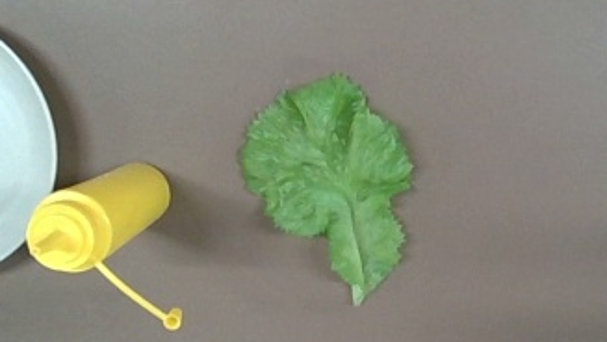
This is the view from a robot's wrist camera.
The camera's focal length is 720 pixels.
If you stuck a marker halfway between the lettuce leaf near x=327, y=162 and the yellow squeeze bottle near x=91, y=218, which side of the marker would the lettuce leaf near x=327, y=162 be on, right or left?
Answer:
Right.
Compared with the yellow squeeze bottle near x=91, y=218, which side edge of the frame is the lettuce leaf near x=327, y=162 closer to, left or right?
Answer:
Right.
